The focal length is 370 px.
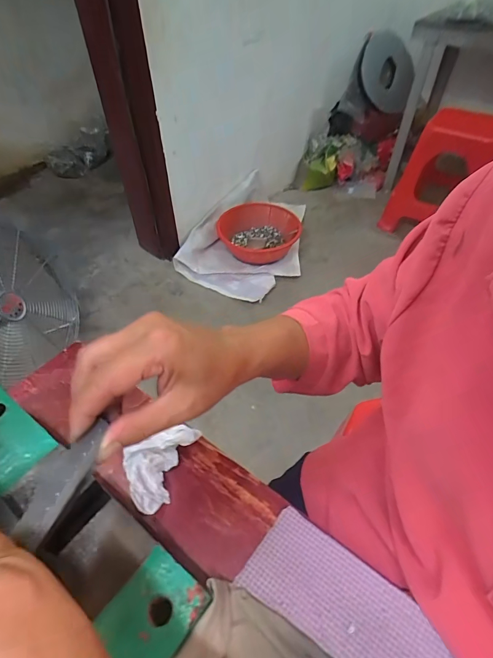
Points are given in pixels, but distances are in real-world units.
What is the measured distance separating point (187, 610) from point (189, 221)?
156.1 cm

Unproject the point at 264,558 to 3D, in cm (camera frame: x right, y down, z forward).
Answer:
(1.4, 17.9, 28.7)

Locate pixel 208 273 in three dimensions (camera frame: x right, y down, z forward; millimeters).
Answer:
(-165, -239, 1586)

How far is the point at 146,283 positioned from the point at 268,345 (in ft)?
4.526

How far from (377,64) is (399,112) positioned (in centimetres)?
28.2

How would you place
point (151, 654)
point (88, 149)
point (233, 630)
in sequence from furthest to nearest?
point (88, 149) > point (233, 630) > point (151, 654)

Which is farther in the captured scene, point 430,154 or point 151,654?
point 430,154

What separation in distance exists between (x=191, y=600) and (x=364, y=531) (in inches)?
7.09

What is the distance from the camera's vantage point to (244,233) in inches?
67.06

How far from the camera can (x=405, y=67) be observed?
2.116 meters

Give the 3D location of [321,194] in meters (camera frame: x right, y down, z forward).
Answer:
(0.409, -0.738, 2.018)

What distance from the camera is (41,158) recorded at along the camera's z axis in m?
2.186

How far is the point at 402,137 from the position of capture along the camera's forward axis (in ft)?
6.194

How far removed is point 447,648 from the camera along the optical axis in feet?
0.833

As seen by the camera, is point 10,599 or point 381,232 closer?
point 10,599

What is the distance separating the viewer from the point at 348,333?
353 millimetres

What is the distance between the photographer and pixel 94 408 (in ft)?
0.707

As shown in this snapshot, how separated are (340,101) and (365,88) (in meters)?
0.165

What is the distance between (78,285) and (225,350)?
147.9 cm

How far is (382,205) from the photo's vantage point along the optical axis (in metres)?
1.952

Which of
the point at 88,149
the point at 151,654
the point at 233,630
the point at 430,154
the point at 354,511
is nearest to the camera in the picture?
the point at 151,654

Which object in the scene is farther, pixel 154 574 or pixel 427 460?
pixel 427 460

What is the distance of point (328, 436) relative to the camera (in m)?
1.088
